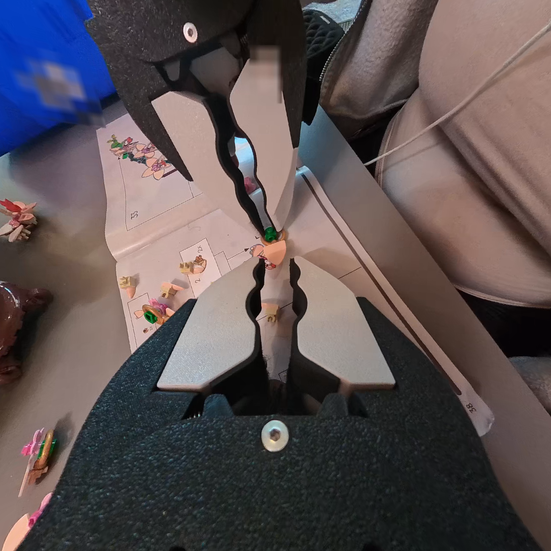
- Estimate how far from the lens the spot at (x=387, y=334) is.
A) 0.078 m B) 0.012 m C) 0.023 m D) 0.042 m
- A
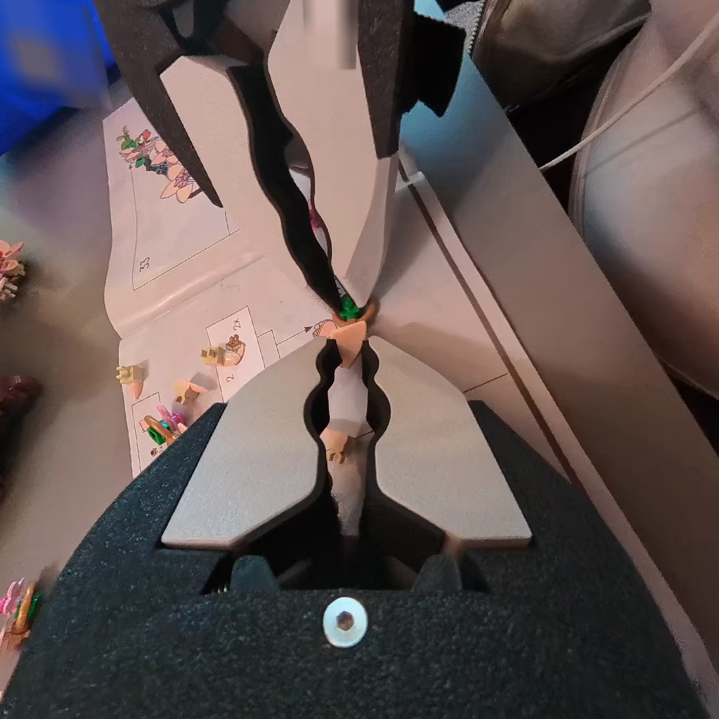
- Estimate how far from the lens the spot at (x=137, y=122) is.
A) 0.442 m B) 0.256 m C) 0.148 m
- B
